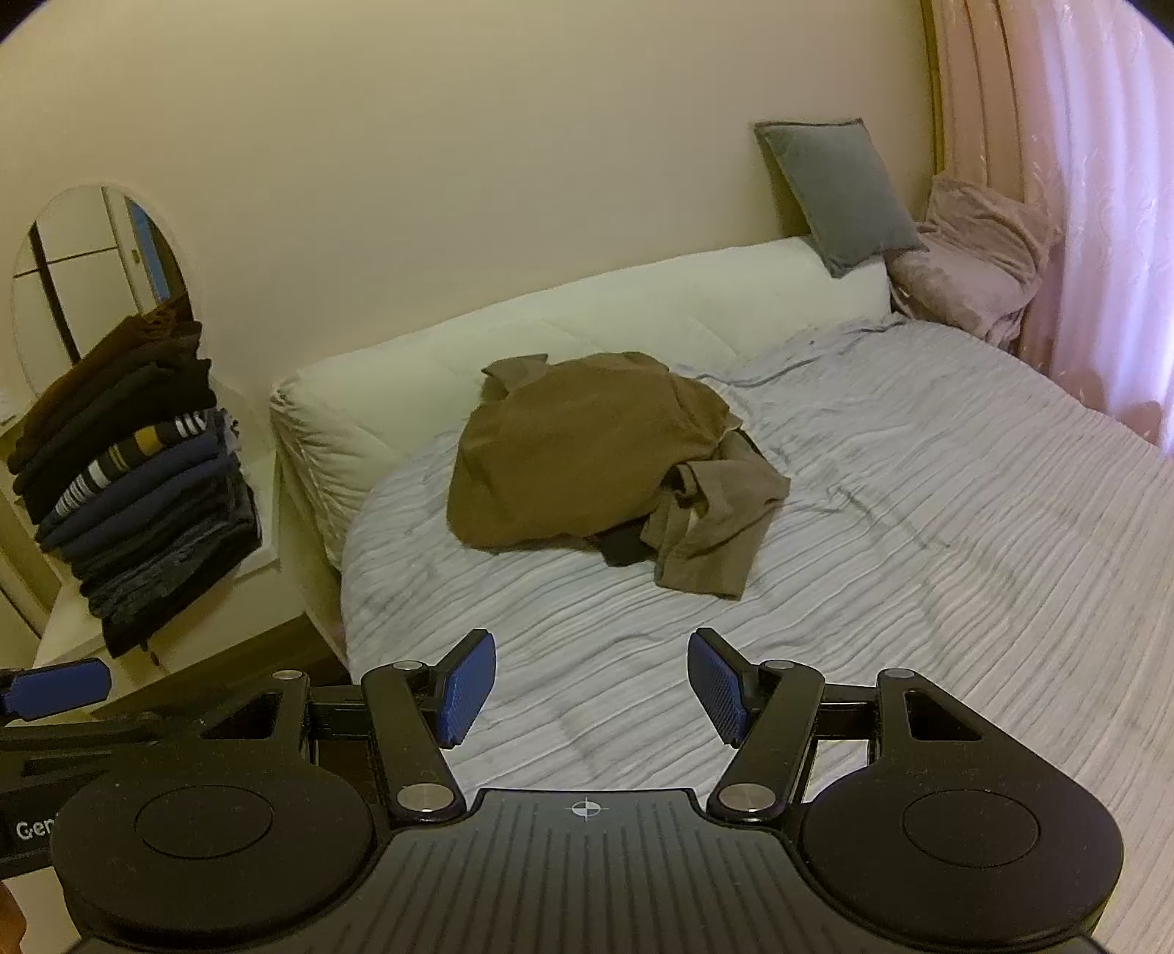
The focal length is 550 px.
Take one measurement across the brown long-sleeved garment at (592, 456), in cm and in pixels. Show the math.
Real size ≈ 43.6 cm
Edge pixels: (464, 429), (783, 498)
Size in pixels = √((783 - 464)² + (498 - 429)²) = 326 px
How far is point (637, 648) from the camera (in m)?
0.57
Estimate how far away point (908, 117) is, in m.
1.17
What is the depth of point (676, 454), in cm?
64.8
